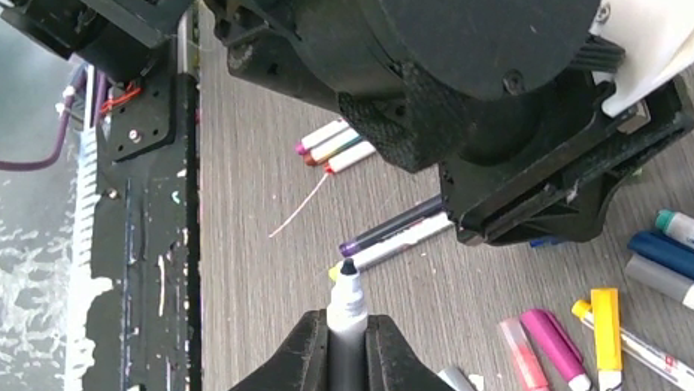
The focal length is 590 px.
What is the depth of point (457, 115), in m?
0.134
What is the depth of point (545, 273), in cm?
32.1
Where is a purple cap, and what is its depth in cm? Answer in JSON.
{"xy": [551, 338], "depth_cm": 30.0}
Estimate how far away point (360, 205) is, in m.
0.389
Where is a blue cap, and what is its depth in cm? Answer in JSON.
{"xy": [651, 245], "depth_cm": 29.0}
